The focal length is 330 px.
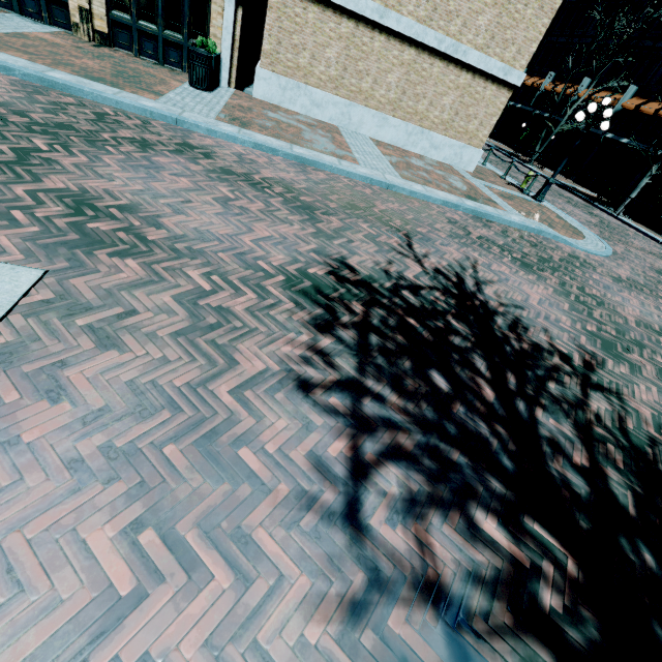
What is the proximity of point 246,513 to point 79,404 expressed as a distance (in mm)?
1312

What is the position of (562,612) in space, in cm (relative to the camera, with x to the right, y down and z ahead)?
(149, 182, 213)

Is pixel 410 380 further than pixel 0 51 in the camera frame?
No

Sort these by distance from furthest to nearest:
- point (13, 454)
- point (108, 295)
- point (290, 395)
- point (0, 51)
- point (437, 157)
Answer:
point (437, 157)
point (0, 51)
point (108, 295)
point (290, 395)
point (13, 454)

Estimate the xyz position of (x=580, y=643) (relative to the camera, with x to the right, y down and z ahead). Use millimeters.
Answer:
(1534, 1922, 2033)

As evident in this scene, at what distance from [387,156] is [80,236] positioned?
1011cm

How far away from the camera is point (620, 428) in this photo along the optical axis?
3.84 m

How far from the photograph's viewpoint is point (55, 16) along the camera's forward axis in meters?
9.99

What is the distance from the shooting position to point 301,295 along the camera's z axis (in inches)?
152

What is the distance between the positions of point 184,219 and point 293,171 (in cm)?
371

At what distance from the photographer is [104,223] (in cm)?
371

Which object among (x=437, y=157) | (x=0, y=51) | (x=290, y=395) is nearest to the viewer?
(x=290, y=395)

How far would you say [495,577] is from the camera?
2.17 metres

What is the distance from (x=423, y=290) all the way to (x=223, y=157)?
473 centimetres

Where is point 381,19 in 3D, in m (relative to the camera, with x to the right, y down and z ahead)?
(1.62, -10.06, 10.68)

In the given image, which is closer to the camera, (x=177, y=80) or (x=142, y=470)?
(x=142, y=470)

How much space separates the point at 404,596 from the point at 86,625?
63.3 inches

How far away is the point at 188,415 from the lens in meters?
2.35

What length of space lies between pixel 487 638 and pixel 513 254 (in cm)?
745

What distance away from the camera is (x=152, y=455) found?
2.08 meters

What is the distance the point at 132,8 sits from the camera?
10031 mm

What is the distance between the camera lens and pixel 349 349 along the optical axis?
134 inches

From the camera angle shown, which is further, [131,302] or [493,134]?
[493,134]
